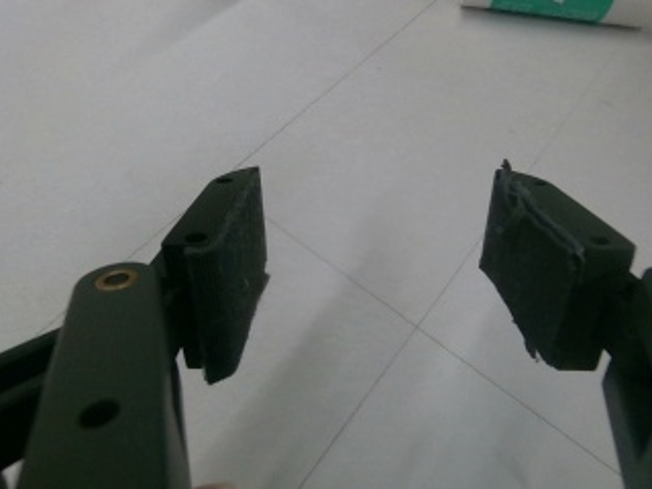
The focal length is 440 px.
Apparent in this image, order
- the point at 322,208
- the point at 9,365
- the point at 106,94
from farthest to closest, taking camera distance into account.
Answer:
the point at 106,94 > the point at 322,208 > the point at 9,365

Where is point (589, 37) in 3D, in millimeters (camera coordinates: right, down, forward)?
(135, -106, 219)

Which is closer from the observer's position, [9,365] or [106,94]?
[9,365]

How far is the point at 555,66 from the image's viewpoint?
20.8 centimetres

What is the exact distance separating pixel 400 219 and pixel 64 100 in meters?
0.154

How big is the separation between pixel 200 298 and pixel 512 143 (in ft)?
0.504

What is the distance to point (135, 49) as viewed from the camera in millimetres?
213

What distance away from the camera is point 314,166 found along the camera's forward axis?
0.585 ft

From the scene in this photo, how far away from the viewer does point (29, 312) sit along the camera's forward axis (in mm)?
148

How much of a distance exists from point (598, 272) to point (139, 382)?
0.074 m

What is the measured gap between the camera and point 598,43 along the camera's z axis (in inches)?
8.52

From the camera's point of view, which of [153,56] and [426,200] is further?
[153,56]

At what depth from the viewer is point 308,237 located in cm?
16.2

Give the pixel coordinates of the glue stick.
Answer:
(557, 11)

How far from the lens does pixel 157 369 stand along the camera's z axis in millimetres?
62

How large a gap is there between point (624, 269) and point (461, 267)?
82 mm

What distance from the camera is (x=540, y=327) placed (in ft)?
0.276

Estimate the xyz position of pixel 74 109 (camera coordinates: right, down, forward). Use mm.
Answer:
(-108, -58, 194)
